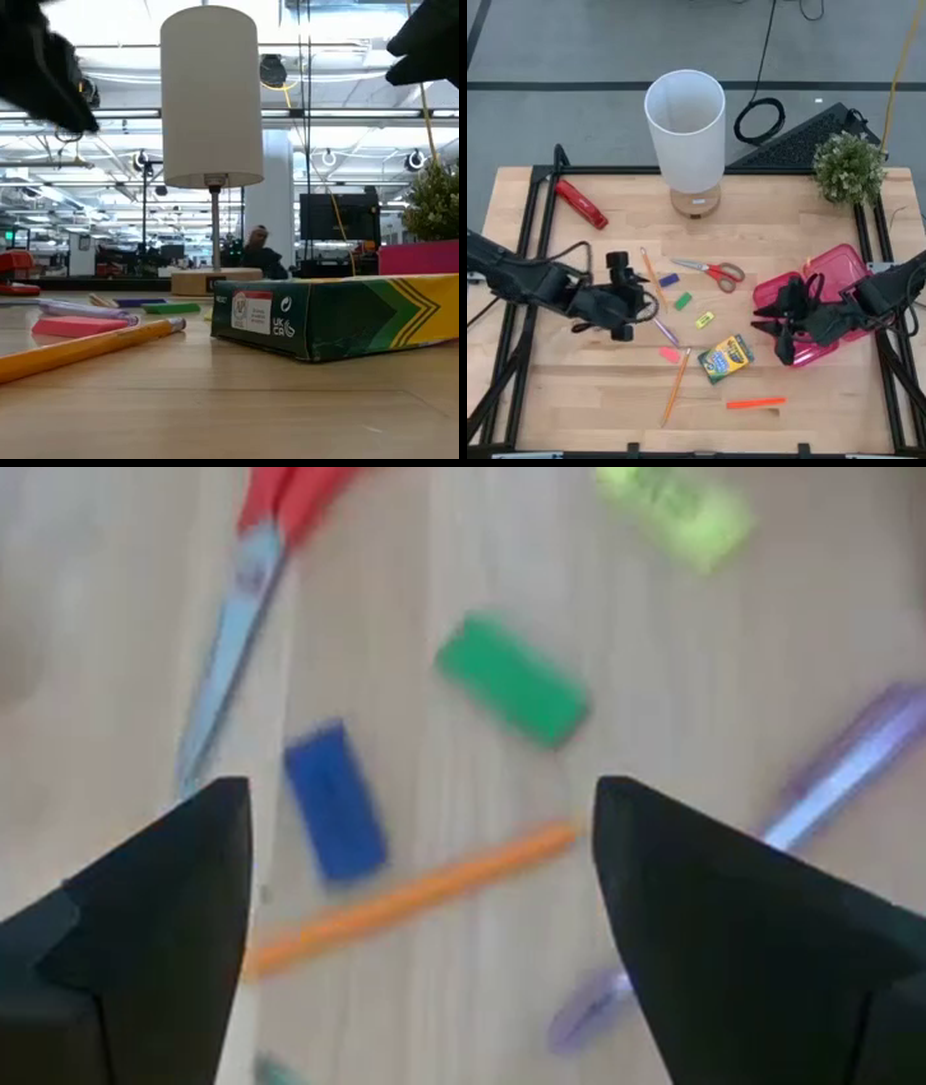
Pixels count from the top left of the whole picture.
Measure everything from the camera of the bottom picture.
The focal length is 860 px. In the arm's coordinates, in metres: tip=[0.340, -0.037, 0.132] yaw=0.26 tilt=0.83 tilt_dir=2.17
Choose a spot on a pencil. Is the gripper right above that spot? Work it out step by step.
Pencil: at (410, 898)
Spot straight below the gripper: (565, 939)
Offset right in the picture ≈ -0.042 m
Offset up in the picture ≈ 0.012 m
Picture right, in the arm's axes = (cos(yaw), sin(yaw)) = (cos(0.26), sin(0.26)) = (0.966, 0.257)
Picture up, in the arm's axes = (-sin(yaw), cos(yaw)) = (-0.257, 0.966)
Move = offset right × picture right + offset up × picture up = -0.042 × (0.966, 0.257) + 0.012 × (-0.257, 0.966) = (-0.044, 0.001) m
Target = tip + move = (0.340, -0.037) + (-0.044, 0.001) = (0.296, -0.036) m
Length of the move = √((-0.044)² + 0.001²) = 0.044 m
Lined up (within 0.02 m)? 0.044 ≥ 0.02, so no
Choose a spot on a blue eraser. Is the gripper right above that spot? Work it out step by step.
Blue eraser: at (336, 801)
Spot straight below the gripper: (565, 939)
Offset right in the picture ≈ -0.064 m
Offset up in the picture ≈ 0.043 m
Picture right, in the arm's axes = (cos(yaw), sin(yaw)) = (cos(0.26), sin(0.26)) = (0.966, 0.257)
Picture up, in the arm's axes = (-sin(yaw), cos(yaw)) = (-0.257, 0.966)
Move = offset right × picture right + offset up × picture up = -0.064 × (0.966, 0.257) + 0.043 × (-0.257, 0.966) = (-0.073, 0.025) m
Target = tip + move = (0.340, -0.037) + (-0.073, 0.025) = (0.267, -0.012) m
Length of the move = √((-0.073)² + 0.025²) = 0.077 m
Lined up (within 0.02 m)? 0.077 ≥ 0.02, so no
